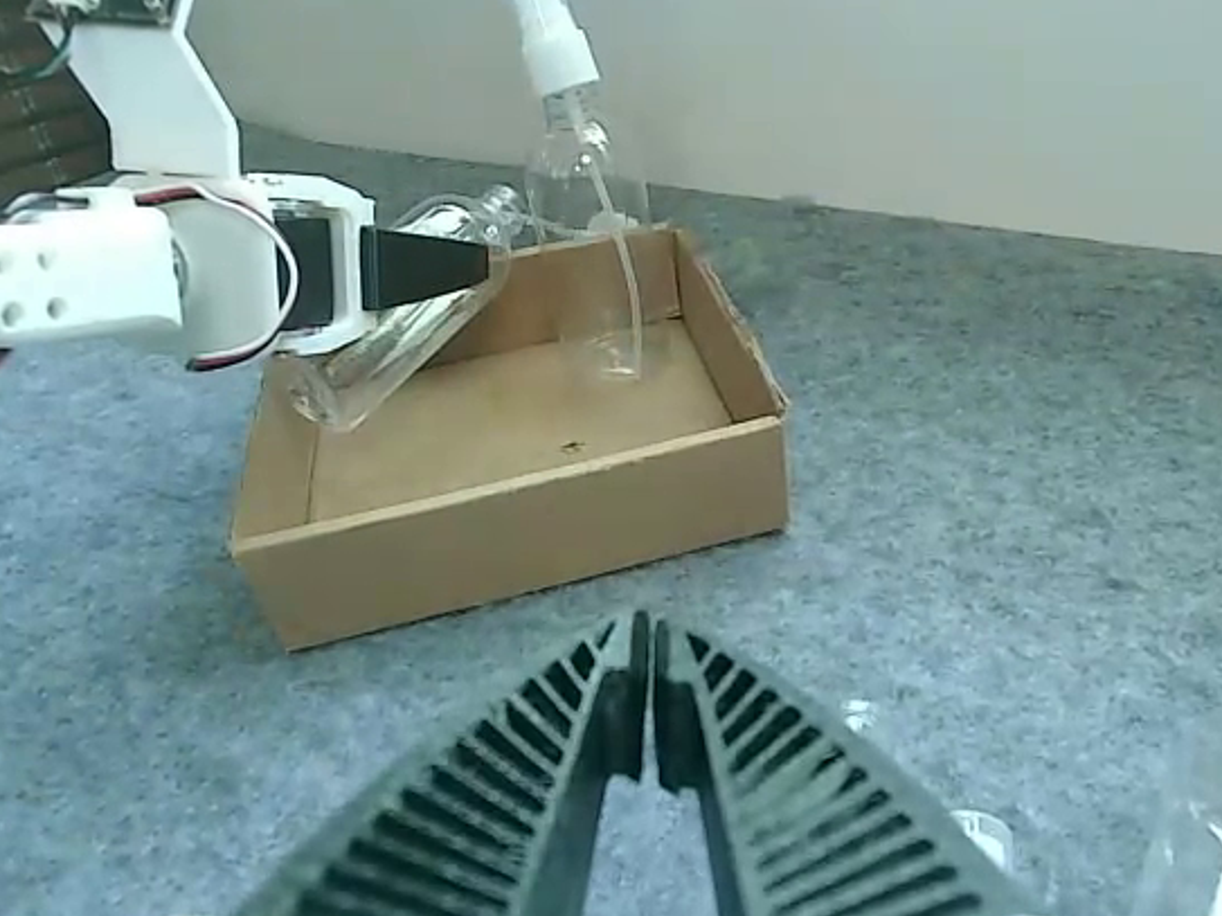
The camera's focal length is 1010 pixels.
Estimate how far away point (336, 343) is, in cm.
28.5
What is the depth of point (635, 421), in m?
0.36
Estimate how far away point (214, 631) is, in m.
0.30
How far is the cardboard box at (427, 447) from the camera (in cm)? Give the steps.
True span ≈ 15.6 cm
Opposite edges: (238, 495), (764, 362)
Apparent span = sqrt((764 - 238)^2 + (495 - 362)^2) = 543 px
Distance from the camera = focal length * true span / apparent span = 1010 * 15.6 / 543 = 29.0 cm
